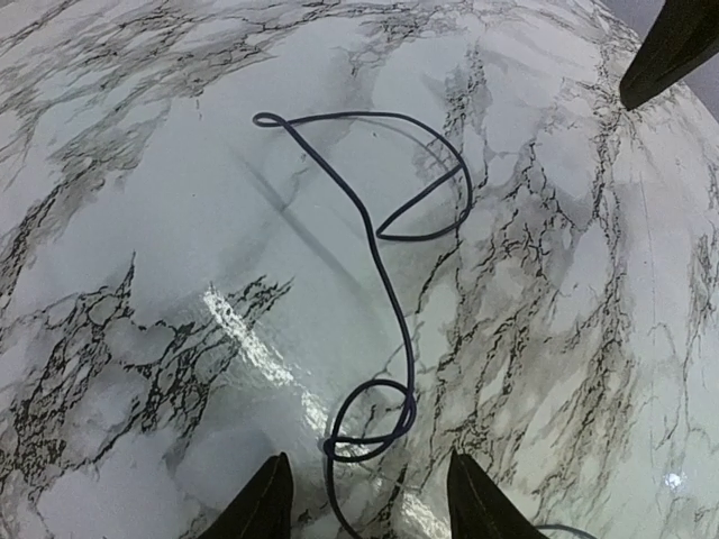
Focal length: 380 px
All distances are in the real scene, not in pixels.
Distance (the point at (402, 329), the point at (621, 149))	21.0 centimetres
the point at (621, 149) depth from viewpoint	21.1 centimetres
distance camera to the point at (480, 475)	7.7 centimetres
the point at (116, 297) distance from lens	11.1 centimetres
spatial distance the point at (574, 18) to the point at (116, 297)	43.9 centimetres
